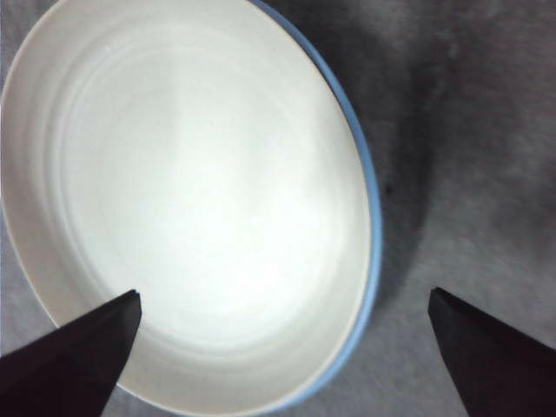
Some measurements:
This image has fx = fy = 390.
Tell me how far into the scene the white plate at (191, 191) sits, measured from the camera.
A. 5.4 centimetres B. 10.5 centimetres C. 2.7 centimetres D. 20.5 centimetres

D

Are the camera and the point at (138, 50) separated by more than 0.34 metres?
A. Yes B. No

B

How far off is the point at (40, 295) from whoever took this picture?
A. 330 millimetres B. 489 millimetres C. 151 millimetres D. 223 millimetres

D

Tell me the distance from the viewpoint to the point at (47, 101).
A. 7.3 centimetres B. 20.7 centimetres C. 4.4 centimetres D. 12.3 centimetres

B

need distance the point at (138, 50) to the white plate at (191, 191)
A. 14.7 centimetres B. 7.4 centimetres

B

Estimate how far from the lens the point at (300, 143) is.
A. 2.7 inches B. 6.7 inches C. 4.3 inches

B

